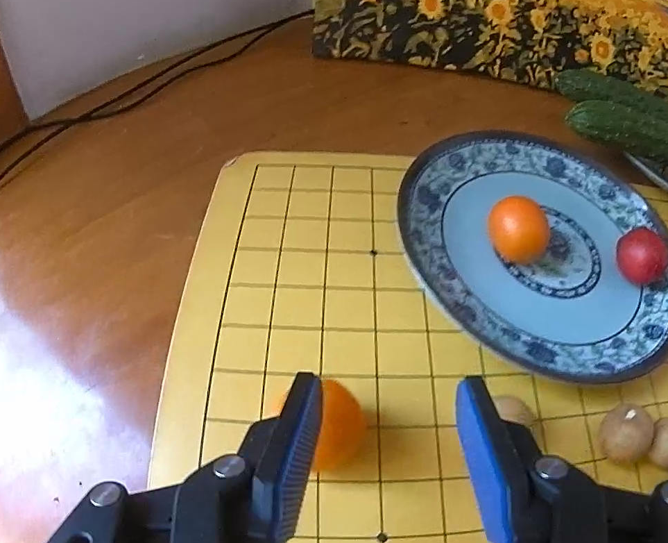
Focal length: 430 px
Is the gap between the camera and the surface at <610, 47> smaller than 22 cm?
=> No.
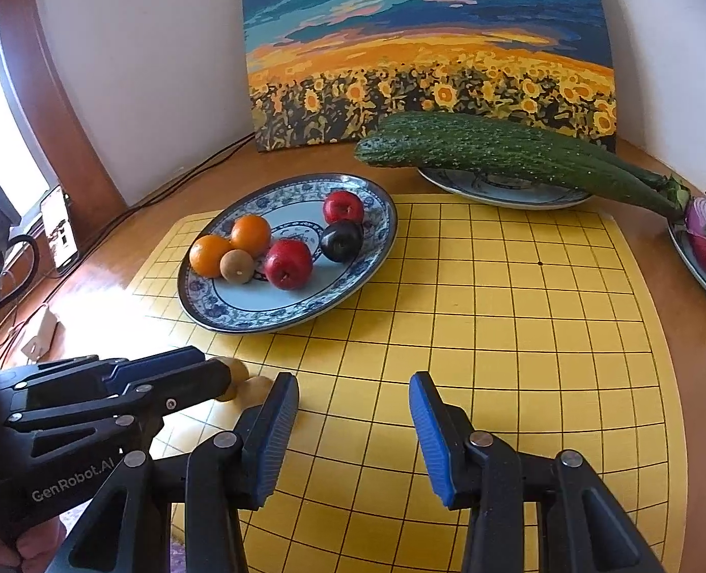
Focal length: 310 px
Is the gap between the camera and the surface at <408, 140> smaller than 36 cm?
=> Yes.
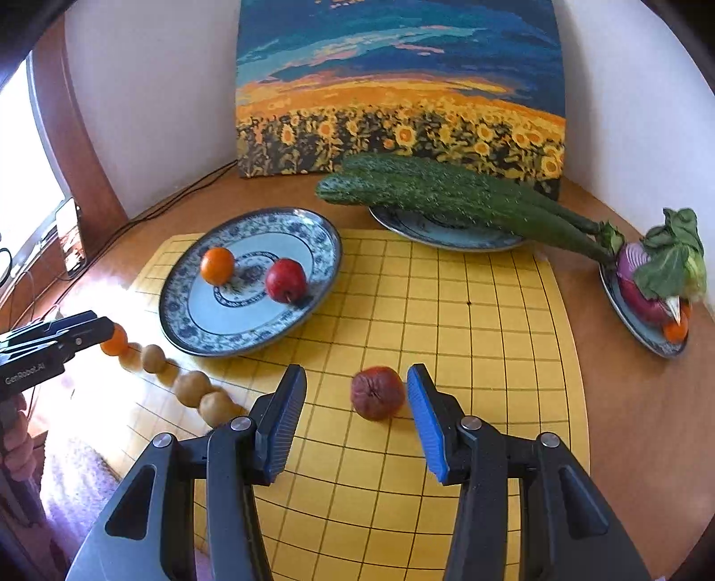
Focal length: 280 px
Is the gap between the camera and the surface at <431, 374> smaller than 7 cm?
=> No.
